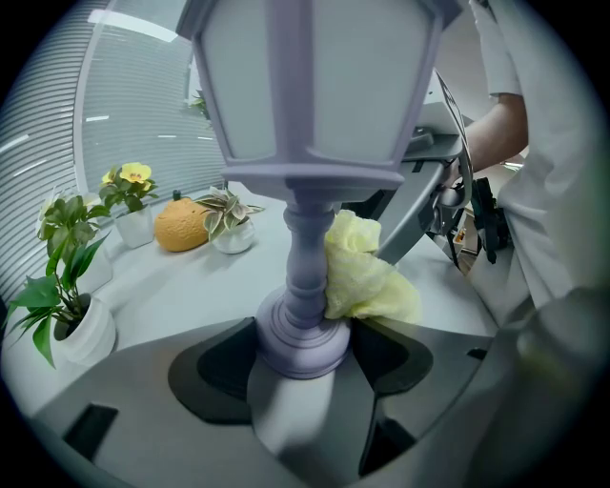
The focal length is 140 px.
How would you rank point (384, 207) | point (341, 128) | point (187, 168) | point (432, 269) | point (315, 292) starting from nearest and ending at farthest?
point (341, 128) → point (315, 292) → point (384, 207) → point (432, 269) → point (187, 168)

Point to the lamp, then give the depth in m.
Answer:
(310, 144), 0.031 m

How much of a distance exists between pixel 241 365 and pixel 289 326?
35mm

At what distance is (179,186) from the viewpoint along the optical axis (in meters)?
0.59

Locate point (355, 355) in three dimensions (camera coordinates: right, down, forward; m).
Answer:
(0.035, 0.078, 0.083)

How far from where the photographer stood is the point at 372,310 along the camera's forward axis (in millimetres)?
87

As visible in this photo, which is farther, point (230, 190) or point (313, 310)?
point (230, 190)

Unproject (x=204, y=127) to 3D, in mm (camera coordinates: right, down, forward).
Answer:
(-603, -708, 607)

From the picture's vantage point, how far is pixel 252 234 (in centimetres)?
18.7

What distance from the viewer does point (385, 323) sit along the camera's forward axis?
0.06m

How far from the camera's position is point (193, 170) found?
647mm

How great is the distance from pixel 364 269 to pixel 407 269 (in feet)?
0.52

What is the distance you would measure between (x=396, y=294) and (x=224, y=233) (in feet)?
0.58

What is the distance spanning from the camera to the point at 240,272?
0.519 ft

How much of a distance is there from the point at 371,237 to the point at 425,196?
0.04 meters

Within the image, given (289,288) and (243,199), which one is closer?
(289,288)

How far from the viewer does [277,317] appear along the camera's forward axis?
8.1 centimetres

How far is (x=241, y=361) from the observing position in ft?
0.20
